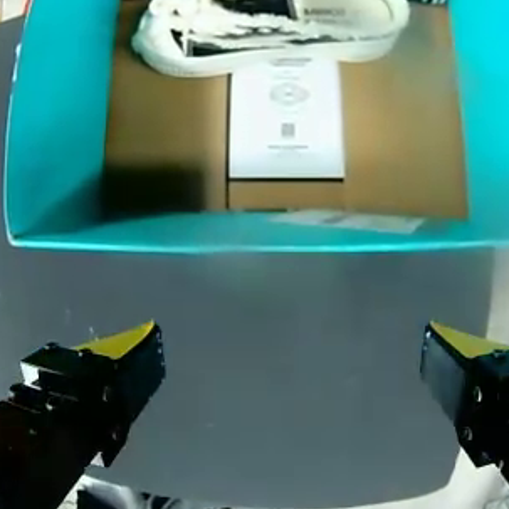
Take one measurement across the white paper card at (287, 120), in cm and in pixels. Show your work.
True size ≈ 11.1 cm
Opposite edges: (230, 120), (341, 120)
Size in pixels = 341 − 230 = 111 px
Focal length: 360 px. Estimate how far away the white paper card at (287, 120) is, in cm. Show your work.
Distance from the camera = focal length × true size / size in pixels = 360 × 11.1 / 111 = 36.0 cm
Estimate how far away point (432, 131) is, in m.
0.35
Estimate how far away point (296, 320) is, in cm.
35.2
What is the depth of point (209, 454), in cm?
35.2
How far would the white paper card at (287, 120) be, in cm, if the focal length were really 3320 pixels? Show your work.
Distance from the camera = focal length × true size / size in pixels = 3320 × 11.1 / 111 = 332.0 cm
